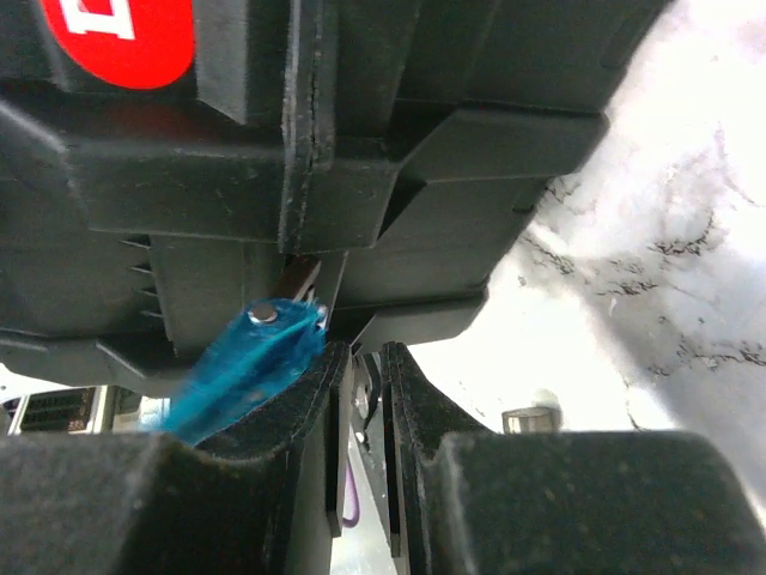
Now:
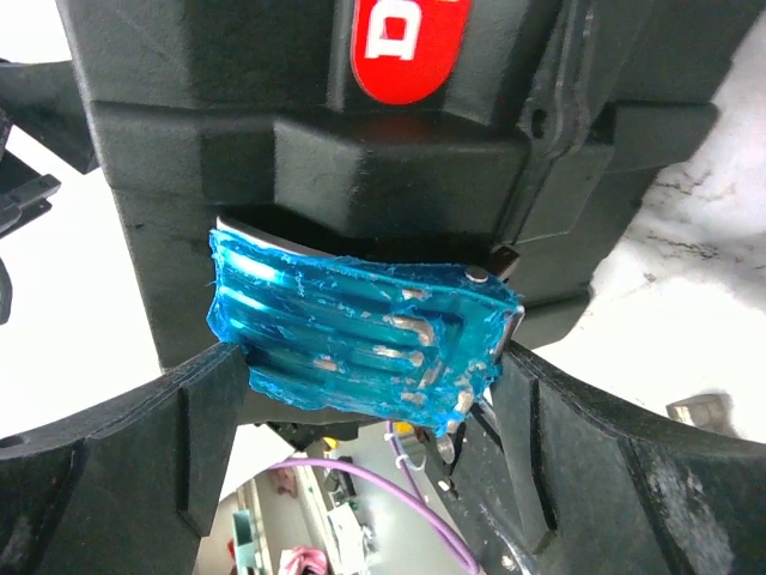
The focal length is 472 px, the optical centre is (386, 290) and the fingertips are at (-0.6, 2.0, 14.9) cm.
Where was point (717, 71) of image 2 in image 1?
[602, 78]
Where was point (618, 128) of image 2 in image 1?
[434, 137]
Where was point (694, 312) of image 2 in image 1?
[547, 325]
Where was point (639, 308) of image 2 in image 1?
[510, 311]
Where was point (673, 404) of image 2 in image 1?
[507, 413]
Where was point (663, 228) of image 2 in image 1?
[537, 233]
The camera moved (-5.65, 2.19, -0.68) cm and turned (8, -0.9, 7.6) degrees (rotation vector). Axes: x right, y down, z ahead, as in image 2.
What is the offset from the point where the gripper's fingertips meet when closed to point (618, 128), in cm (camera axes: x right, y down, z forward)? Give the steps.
Match in image 1: (434, 137)
Lens distortion: small
Corrected for the turn = (434, 137) rotated by (-8, 0.9, -7.6) degrees = (424, 202)
Parallax in x = 424 − 618 = -194 px
Pixels from centre = 424 − 386 = 38 px
Depth = (focal length × move right − pixels from centre × move ahead) / parallax = (472 × (-5.65) − 38 × (-0.68)) / (-194) = (-2666.8 − (-25.84)) / (-194) = -2640.96 / (-194) = 13.6 cm
Right of the camera = (x − centre x) × depth / focal length = (618 − 386) × 13.6 / 472 = 6.7 cm
Down from the camera = (y − centre y) × depth / focal length = (128 − 290) × 13.6 / 472 = -4.7 cm
Offset = (right, down, depth) − fingertips = (6.7, -4.7, 13.6) − (-0.6, 2.0, 14.9) = (7.3, -6.7, -1.3) cm
Would closing now pinch that exact spot? no
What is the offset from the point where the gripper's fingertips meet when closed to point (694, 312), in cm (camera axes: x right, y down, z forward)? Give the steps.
Match in image 1: (547, 325)
Lens distortion: small
Corrected for the turn = (547, 325) rotated by (-8, 0.9, -7.6) degrees = (566, 370)
Parallax in x = 566 − 694 = -128 px
Pixels from centre = 566 − 386 = 180 px
Depth = (focal length × move right − pixels from centre × move ahead) / parallax = (472 × (-5.65) − 180 × (-0.68)) / (-128) = (-2666.8 − (-122.4)) / (-128) = -2544.4 / (-128) = 19.9 cm
Right of the camera ≈ 13.2 cm
Down from the camera ≈ 0.9 cm
Offset = (right, down, depth) − fingertips = (13.2, 0.9, 19.9) − (-0.6, 2.0, 14.9) = (13.8, -1.1, 5.0) cm
Would closing now pinch that exact spot? no
